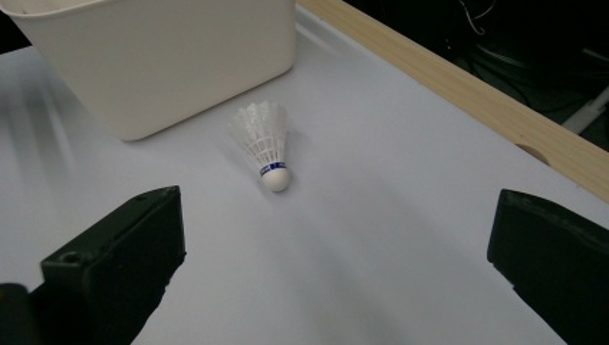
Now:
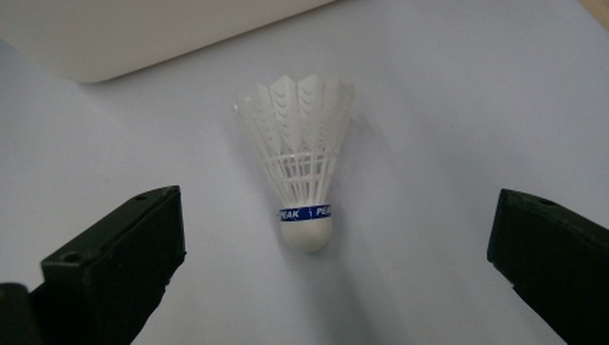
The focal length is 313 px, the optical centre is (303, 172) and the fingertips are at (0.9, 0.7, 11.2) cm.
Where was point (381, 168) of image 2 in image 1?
[310, 151]
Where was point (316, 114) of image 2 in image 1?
[269, 118]
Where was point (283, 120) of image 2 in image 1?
[255, 122]
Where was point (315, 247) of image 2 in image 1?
[280, 188]
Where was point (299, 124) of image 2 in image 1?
[262, 123]
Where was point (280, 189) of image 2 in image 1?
[258, 159]
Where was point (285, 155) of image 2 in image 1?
[258, 139]
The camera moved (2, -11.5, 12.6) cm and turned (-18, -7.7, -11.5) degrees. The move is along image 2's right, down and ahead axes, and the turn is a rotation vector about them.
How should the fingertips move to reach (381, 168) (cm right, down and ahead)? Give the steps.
In image 1: (310, 151)
Lens distortion: small
Corrected for the turn = (310, 151) rotated by (18, 7.7, 11.5) degrees = (370, 53)
Parallax in y = 53 - 168 = -115 px
Pixels from centre = 53 - 172 = -119 px
Depth = (focal length · move down - pixels from centre · move ahead) / parallax = (313 · (-11.5) - (-119) · 12.6) / (-115) = (-3599.5 - (-1499.4)) / (-115) = -2100.1 / (-115) = 18.3 cm
Right of the camera = (x - centre x) · depth / focal length = (381 - 303) · 18.3 / 313 = 4.6 cm
Down from the camera = (y - centre y) · depth / focal length = (168 - 172) · 18.3 / 313 = -0.2 cm
Offset = (right, down, depth) - fingertips = (4.6, -0.2, 18.3) - (0.9, 0.7, 11.2) = (3.7, -0.9, 7.1) cm
Is that point where the fingertips would close? no
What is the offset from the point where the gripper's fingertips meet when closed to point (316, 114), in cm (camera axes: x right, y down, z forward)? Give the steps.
In image 1: (269, 118)
Lens distortion: small
Corrected for the turn = (269, 118) rotated by (18, 7.7, 11.5) degrees = (333, 6)
Parallax in y = 6 - 114 = -108 px
Pixels from centre = 6 - 172 = -166 px
Depth = (focal length · move down - pixels from centre · move ahead) / parallax = (313 · (-11.5) - (-166) · 12.6) / (-108) = (-3599.5 - (-2091.6)) / (-108) = -1507.9 / (-108) = 14.0 cm
Right of the camera = (x - centre x) · depth / focal length = (316 - 303) · 14.0 / 313 = 0.6 cm
Down from the camera = (y - centre y) · depth / focal length = (114 - 172) · 14.0 / 313 = -2.6 cm
Offset = (right, down, depth) - fingertips = (0.6, -2.6, 14.0) - (0.9, 0.7, 11.2) = (-0.3, -3.3, 2.8) cm
Is that point where the fingertips would close? no
